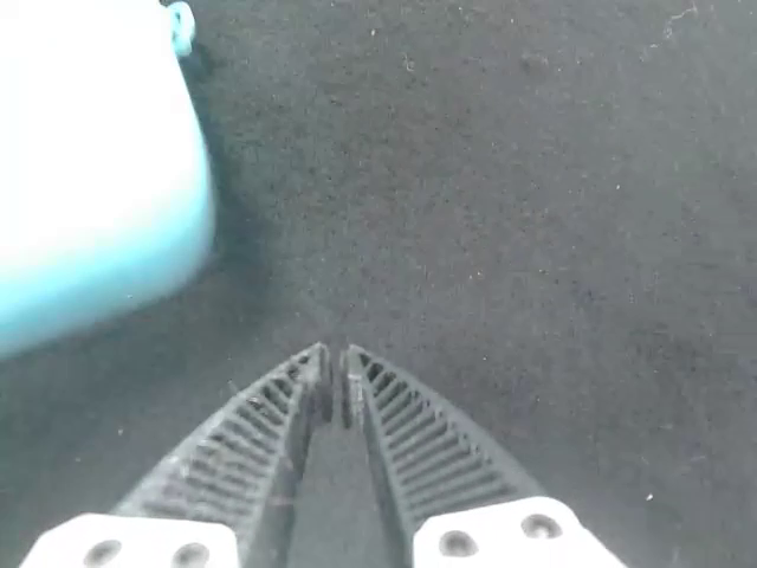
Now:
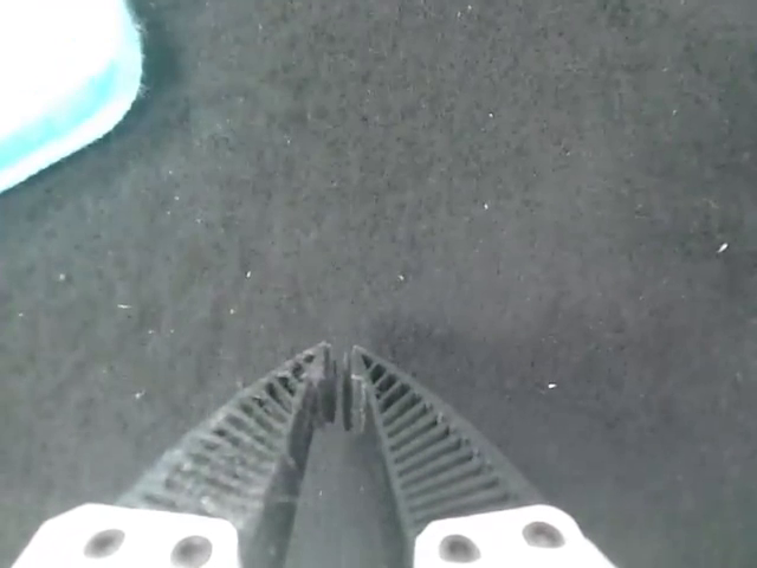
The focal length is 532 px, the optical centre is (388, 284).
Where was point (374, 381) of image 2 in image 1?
on the gripper
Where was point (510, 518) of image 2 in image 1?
on the gripper
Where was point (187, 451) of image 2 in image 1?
on the gripper
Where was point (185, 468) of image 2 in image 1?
on the gripper
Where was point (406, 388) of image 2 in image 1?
on the gripper
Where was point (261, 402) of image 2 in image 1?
on the gripper
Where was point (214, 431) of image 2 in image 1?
on the gripper
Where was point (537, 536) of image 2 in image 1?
on the gripper
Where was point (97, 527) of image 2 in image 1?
on the gripper
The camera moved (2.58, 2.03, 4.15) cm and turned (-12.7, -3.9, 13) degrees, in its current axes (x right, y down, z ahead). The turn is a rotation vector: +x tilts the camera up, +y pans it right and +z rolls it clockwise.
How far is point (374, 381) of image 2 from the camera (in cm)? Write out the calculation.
Match in image 1: it moves with the camera, so can't triangulate
Depth by eye ≈ 12.1 cm
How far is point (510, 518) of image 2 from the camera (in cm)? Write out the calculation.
Match in image 1: it moves with the camera, so can't triangulate
Depth by eye ≈ 7.8 cm
